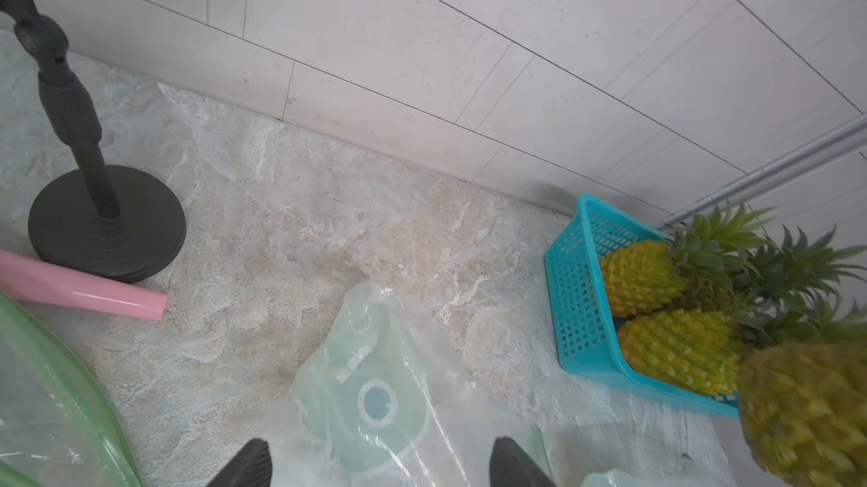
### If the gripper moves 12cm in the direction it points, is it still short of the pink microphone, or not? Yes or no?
yes

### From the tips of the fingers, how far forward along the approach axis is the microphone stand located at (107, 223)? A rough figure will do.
21cm

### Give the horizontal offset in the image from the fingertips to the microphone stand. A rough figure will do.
left by 24cm

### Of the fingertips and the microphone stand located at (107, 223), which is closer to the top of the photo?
the microphone stand located at (107, 223)

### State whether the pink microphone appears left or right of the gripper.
left

